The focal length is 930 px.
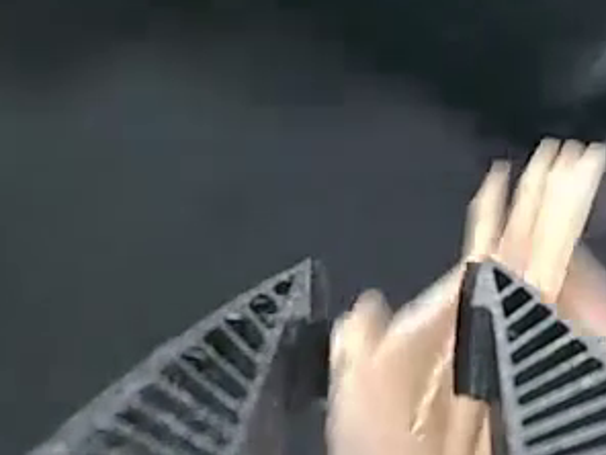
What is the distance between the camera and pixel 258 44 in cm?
44.1

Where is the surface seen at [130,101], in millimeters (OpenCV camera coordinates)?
(-76, -56, 416)

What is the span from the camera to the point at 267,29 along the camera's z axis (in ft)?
1.464

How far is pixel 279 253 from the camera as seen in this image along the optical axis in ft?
1.241

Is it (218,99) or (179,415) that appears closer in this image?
(179,415)

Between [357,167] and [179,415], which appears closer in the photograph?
[179,415]

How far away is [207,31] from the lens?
1.452 feet

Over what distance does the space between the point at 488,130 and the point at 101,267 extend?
0.182 meters

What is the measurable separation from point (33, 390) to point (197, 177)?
105mm

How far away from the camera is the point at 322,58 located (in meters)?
0.439

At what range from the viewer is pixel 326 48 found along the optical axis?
442mm

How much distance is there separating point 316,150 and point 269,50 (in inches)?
2.47

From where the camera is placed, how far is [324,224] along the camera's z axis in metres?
0.388

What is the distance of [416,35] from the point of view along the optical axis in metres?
0.443

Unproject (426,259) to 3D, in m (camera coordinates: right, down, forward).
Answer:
(0.051, 0.013, 0.383)

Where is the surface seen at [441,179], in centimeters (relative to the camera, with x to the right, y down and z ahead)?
(6.1, -2.1, 40.6)

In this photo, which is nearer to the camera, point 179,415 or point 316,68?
point 179,415

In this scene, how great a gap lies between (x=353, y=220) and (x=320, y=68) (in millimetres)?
86

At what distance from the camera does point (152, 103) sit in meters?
0.416

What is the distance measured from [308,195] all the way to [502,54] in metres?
0.128

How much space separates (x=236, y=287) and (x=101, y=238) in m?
0.056
